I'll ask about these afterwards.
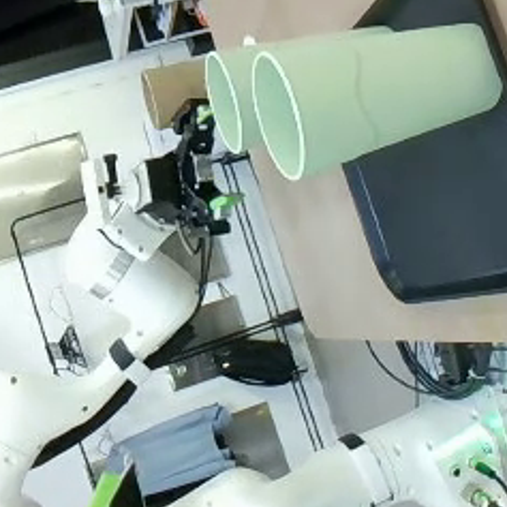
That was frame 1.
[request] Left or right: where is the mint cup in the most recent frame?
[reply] Right
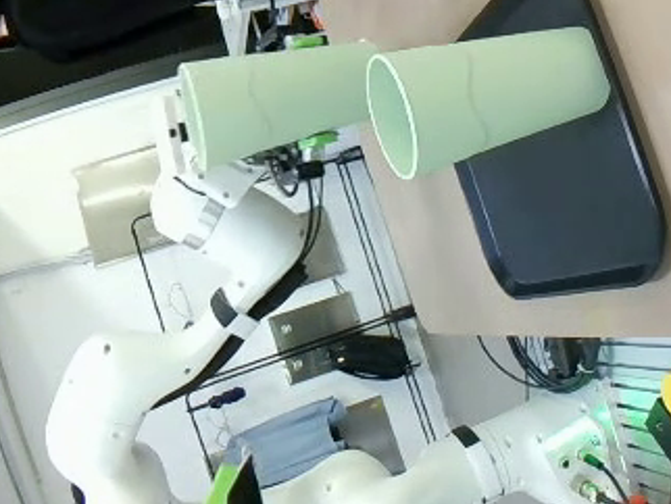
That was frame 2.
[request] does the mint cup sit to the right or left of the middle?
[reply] Right
